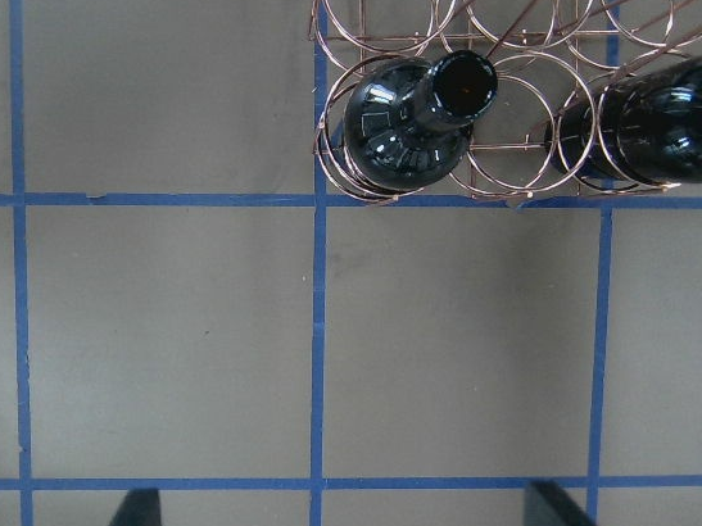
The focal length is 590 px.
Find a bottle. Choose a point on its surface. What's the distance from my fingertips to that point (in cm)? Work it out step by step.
Where the fingertips would meet: at (339, 497), depth ≈ 16.0 cm
Bottle: at (389, 99), depth ≈ 30.6 cm
Ahead = object depth − fingertip depth = 30.6 − 16.0 = 14.6 cm
Right of the fingertips ≈ 3.6 cm
Down from the fingertips ≈ -15.1 cm
Straight-line distance = √(ahead² + right² + down²) = √(14.6² + 3.6² + (-15.1)²) = 21.3 cm
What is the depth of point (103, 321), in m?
0.489
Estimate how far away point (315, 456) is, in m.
0.501
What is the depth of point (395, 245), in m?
0.489
